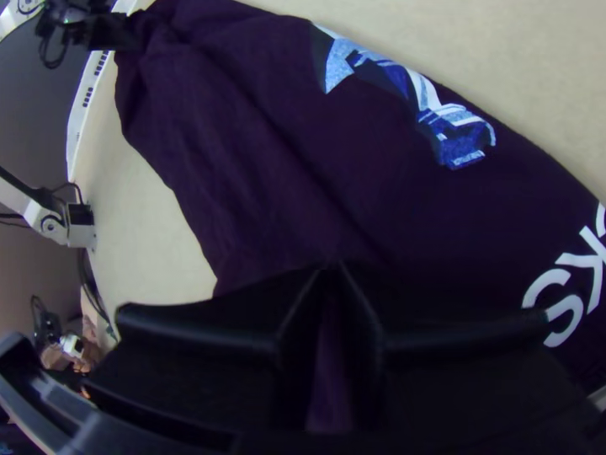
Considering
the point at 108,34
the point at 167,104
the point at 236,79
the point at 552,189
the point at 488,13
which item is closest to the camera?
the point at 552,189

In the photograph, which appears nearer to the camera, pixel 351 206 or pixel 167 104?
pixel 351 206

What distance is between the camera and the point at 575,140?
3.40 inches

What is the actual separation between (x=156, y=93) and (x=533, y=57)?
0.29 metres

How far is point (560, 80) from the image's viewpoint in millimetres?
86

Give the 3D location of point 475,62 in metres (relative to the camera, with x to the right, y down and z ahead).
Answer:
(0.088, -0.084, 0.112)

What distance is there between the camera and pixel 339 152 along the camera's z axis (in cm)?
12.4

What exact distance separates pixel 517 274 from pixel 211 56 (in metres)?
0.23

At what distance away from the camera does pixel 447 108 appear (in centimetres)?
9.7

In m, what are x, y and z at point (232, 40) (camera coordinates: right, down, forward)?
(-0.055, -0.133, 0.173)

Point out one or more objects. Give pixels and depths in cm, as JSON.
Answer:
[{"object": "t-shirt", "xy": [266, 168], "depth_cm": 14.9}]

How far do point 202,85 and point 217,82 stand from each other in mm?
15

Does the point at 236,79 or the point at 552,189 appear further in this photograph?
the point at 236,79

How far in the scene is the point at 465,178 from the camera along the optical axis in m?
0.09

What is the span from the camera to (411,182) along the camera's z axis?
0.336 feet

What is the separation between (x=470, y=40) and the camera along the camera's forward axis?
0.365ft

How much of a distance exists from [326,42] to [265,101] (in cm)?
4.8

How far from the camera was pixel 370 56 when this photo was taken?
0.12 meters
